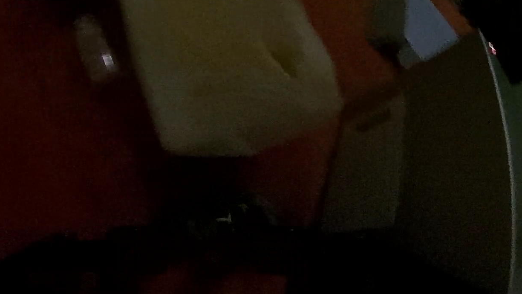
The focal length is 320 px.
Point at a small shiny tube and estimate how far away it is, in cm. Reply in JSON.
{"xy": [94, 48], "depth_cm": 18.1}
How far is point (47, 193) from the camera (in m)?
0.15
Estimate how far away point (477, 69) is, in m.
0.14
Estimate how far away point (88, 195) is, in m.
0.16
